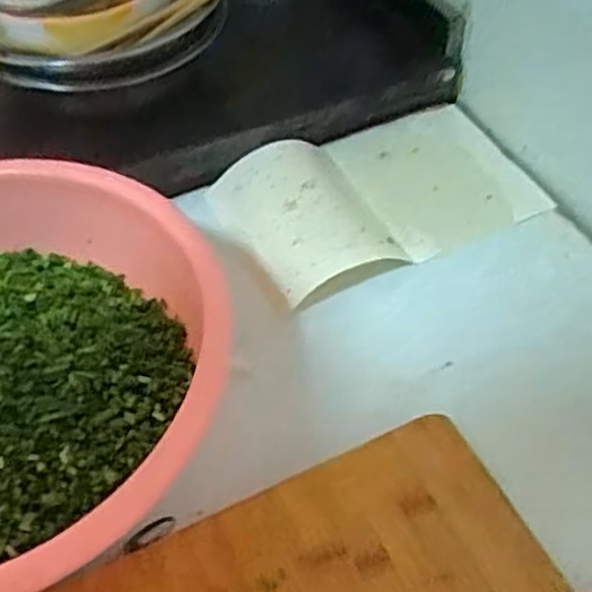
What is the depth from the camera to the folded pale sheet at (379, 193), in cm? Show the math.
Edges: (233, 241), (496, 146)
True size across the line of sight ≈ 21.1 cm
Apparent size = √((496 - 233)² + (241 - 146)²) = 280 px
Focal length ≈ 800 px
Depth = focal length × true size / apparent size = 800 × 21.1 / 280 = 60.3 cm
